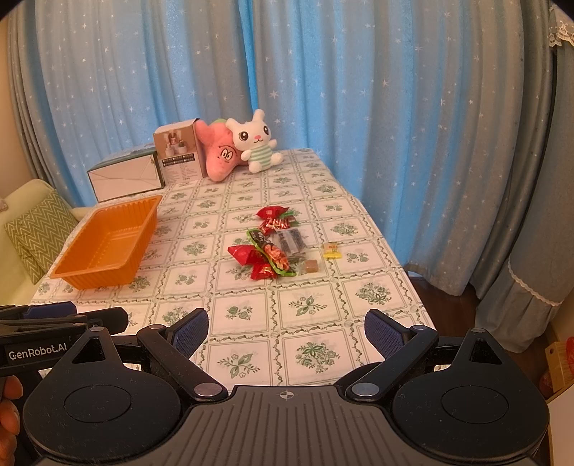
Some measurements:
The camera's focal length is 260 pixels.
distance from camera to pixel (282, 367): 31.0 cm.
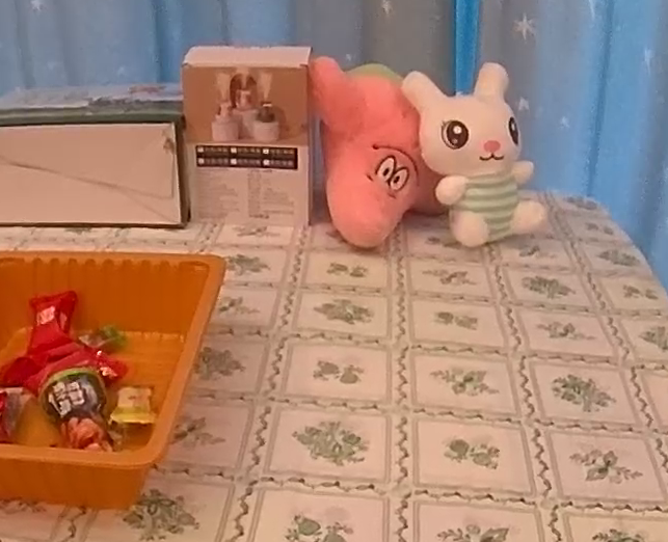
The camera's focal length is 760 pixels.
distance from camera to pixel (202, 507): 46.4 cm.
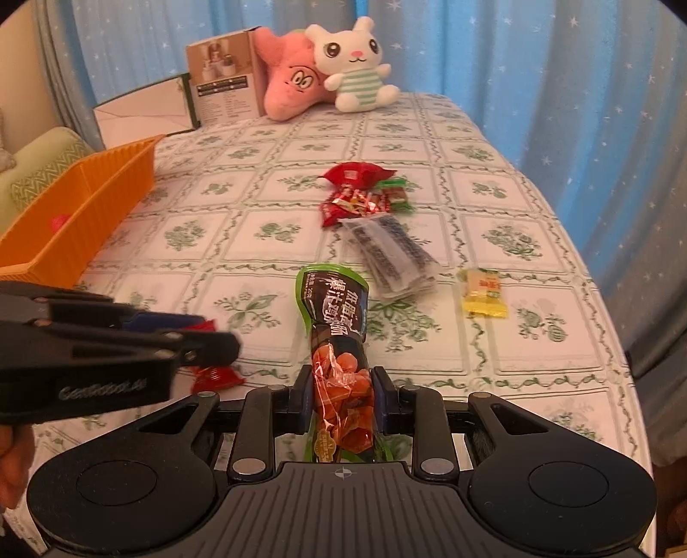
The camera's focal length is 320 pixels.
distance from camera to pixel (527, 421): 6.9 cm.
